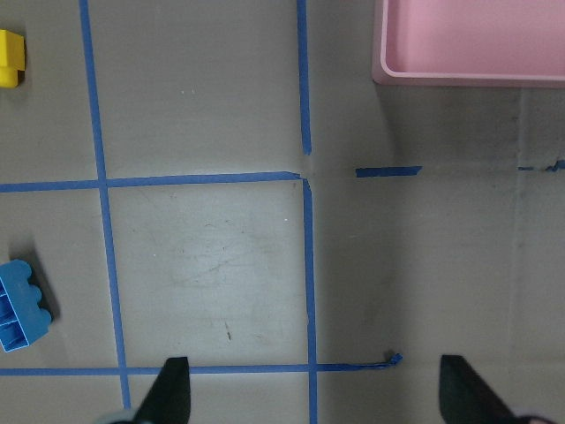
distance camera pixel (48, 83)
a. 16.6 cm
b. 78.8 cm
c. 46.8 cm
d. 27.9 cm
c
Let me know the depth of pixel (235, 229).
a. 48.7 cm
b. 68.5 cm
a
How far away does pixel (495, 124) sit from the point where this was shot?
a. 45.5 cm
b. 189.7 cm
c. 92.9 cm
a
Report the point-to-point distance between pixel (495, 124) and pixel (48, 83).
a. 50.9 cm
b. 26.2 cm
a
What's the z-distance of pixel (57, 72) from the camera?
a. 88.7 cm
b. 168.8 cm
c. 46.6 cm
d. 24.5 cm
c
